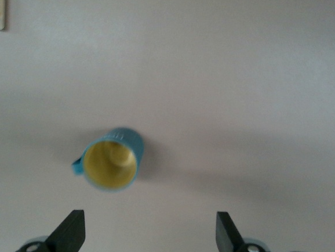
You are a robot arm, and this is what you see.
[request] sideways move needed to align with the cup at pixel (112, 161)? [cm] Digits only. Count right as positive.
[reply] -8.9
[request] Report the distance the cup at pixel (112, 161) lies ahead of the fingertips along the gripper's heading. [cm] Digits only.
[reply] 25.8
